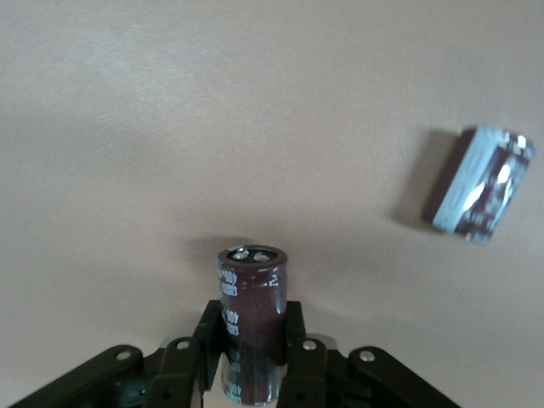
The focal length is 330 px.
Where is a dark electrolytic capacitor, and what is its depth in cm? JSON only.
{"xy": [252, 269], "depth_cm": 12.4}
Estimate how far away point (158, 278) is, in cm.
16.4
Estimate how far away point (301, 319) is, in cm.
14.3
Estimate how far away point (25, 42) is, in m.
0.146
